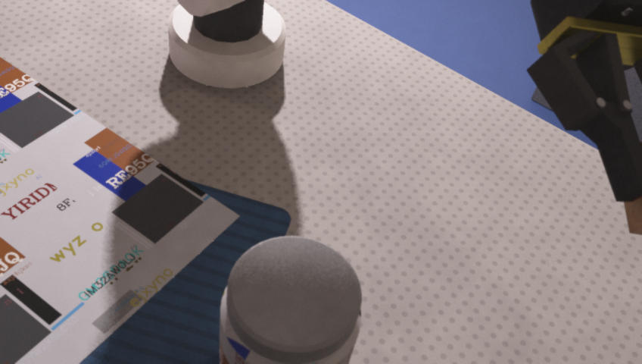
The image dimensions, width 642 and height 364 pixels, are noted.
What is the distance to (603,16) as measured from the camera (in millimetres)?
310

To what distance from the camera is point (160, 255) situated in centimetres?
43.6

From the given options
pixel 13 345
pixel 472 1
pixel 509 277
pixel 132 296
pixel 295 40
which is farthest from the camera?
pixel 472 1

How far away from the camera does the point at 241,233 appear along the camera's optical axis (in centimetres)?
45.7

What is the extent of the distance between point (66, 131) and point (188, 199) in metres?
0.115

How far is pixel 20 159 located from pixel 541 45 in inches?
14.40

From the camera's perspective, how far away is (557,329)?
438 millimetres

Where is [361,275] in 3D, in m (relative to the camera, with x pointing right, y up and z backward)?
(0.028, -0.064, -0.447)

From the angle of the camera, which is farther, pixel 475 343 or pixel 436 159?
pixel 436 159

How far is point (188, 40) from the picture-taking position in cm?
53.9

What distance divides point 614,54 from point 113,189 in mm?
335

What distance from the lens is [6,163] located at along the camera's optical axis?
472 millimetres

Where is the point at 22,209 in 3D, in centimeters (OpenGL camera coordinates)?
(-20.4, -1.9, -44.7)

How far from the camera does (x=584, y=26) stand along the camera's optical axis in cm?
30.7

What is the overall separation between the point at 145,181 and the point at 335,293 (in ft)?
0.729

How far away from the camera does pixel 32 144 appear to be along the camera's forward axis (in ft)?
1.600

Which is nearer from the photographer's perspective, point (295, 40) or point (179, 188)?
point (179, 188)

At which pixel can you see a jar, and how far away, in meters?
(290, 305), 0.302 meters
